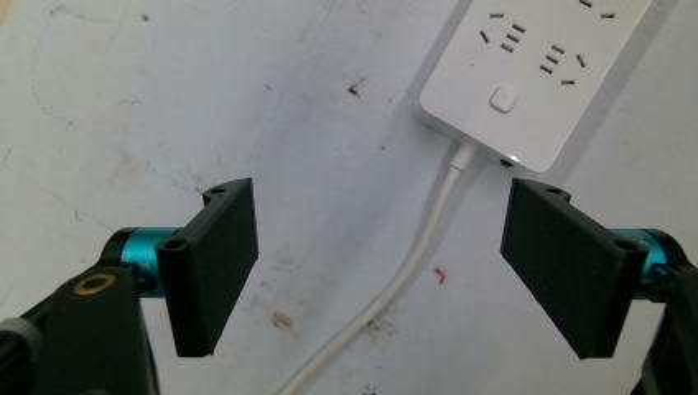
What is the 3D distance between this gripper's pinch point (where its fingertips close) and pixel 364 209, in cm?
12.6

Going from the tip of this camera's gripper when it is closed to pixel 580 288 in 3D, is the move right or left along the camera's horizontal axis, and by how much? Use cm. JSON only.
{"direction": "right", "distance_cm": 4.1}

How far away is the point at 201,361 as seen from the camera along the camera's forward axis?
24.8 centimetres

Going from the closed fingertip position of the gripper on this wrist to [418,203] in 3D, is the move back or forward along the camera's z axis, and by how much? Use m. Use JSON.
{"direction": "forward", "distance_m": 0.123}

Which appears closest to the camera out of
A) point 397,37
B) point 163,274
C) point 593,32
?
point 163,274

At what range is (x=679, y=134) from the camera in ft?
0.732

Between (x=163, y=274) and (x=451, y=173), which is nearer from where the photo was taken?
(x=163, y=274)

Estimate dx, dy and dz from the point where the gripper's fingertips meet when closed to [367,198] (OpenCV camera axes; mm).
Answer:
(2, -2, 125)

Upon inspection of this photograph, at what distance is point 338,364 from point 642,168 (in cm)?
23.5

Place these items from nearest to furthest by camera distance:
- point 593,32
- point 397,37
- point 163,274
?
point 163,274, point 593,32, point 397,37

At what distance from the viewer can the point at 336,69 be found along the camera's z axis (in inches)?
9.32

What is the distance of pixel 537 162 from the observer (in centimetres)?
20.2

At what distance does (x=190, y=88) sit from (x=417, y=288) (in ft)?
0.673

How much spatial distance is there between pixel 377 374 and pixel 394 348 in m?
0.021

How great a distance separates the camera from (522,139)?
0.663 ft

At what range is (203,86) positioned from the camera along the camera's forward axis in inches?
9.57

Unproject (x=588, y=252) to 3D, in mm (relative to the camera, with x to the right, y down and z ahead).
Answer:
(51, 12, 76)

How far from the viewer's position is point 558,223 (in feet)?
0.282

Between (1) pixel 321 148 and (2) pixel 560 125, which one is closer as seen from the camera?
(2) pixel 560 125

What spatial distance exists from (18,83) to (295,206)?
0.715ft

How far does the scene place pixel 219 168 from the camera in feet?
0.800

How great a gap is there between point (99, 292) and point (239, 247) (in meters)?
0.038

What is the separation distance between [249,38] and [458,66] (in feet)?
0.455

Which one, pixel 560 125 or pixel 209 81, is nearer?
pixel 560 125

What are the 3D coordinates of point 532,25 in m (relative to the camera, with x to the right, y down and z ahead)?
(0.104, -0.097, 0.200)

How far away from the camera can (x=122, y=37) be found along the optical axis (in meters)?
0.247

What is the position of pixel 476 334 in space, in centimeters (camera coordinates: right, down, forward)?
(8.4, 9.0, 23.4)
